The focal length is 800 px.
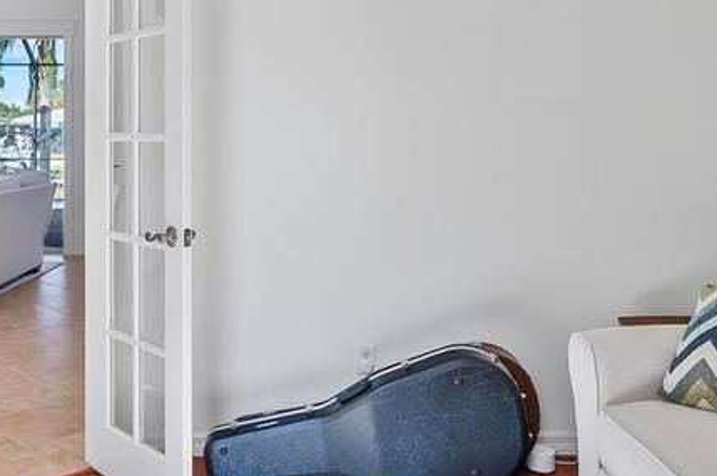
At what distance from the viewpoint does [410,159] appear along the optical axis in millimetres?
2989

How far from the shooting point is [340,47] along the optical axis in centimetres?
290

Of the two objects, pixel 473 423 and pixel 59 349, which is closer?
pixel 473 423

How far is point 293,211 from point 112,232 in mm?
660

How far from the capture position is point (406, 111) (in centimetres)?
296

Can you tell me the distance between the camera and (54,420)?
3331 mm

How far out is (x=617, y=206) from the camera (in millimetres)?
3081

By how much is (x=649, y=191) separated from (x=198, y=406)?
186cm

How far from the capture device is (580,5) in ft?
9.75

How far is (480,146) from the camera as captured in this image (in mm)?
3007

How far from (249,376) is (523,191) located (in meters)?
1.23

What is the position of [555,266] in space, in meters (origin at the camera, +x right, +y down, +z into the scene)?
(0.72, 0.09, 3.09)

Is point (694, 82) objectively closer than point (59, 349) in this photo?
Yes

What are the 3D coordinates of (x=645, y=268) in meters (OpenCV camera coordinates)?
(1.06, 0.10, 3.12)

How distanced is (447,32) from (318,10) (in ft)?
1.59

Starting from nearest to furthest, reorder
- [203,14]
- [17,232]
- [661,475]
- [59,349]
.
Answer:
[661,475], [203,14], [59,349], [17,232]

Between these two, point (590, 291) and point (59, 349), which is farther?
point (59, 349)

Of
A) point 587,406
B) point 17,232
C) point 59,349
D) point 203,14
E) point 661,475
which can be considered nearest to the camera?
point 661,475

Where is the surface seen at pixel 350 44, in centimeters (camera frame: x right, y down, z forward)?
(-4, -72, 291)

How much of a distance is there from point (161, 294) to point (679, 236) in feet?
6.27

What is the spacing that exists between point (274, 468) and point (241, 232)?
82 centimetres

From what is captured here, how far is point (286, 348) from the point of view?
303 cm

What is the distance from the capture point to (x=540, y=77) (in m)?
2.99
